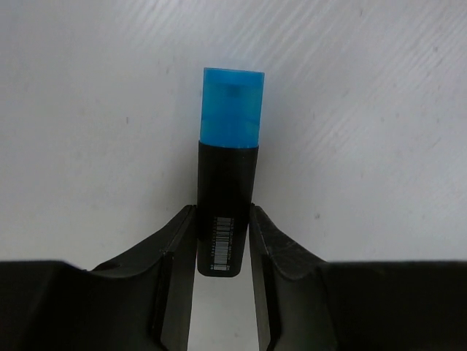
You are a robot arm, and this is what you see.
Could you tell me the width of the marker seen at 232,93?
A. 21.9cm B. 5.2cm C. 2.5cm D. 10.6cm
C
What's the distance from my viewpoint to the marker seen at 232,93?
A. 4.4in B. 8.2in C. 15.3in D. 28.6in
A
